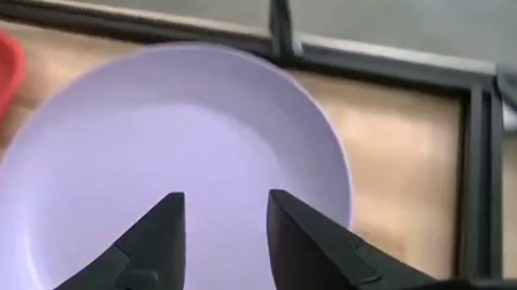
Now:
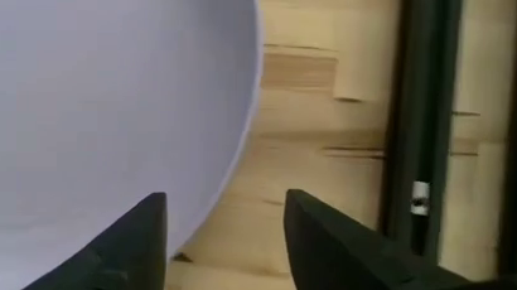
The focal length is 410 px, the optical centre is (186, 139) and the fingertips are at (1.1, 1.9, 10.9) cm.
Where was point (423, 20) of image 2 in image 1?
[473, 224]
